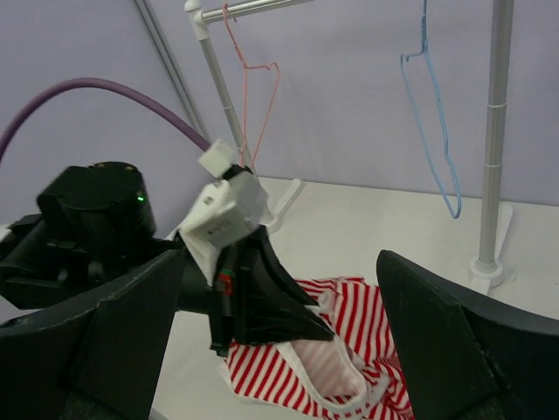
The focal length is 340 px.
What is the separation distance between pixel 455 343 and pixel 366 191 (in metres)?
0.88

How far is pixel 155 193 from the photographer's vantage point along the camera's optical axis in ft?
3.39

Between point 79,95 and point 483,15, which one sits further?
point 79,95

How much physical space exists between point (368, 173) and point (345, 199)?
0.09 meters

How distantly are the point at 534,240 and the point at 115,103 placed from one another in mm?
1019

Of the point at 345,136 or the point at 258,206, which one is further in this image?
the point at 345,136

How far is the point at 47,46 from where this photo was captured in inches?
29.34

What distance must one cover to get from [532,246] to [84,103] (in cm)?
104.0

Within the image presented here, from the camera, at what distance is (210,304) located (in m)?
0.26

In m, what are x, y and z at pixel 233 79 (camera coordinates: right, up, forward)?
(-0.134, 0.366, 0.928)

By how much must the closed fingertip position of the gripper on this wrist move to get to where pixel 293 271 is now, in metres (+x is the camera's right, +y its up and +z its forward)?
(0.027, -0.113, 0.636)

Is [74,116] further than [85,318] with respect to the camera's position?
Yes

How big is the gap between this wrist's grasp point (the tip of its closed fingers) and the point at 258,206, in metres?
0.09

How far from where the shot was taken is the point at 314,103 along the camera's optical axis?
853mm

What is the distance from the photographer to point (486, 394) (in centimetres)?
7.1

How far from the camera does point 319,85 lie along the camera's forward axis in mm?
812

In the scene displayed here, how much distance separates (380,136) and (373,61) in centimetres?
17.7

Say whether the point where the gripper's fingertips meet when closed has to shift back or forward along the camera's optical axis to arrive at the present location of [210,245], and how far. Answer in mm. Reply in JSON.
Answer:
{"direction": "forward", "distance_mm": 79}

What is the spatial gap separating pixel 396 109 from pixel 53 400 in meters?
0.80

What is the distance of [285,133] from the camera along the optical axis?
0.96m

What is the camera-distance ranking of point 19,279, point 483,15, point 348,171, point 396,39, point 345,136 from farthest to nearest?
point 348,171
point 345,136
point 396,39
point 483,15
point 19,279

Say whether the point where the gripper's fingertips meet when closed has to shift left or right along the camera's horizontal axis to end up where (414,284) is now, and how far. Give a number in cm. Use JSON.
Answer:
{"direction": "right", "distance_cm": 4.3}

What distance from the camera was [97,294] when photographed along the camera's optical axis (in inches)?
3.76

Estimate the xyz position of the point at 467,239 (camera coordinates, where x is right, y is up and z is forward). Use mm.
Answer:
(388, -54, 714)

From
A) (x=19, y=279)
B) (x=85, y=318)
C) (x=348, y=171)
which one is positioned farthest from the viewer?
(x=348, y=171)

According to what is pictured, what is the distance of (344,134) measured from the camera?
2.849 feet

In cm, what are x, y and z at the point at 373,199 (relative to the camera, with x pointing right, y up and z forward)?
(23.8, 3.9, 90.0)
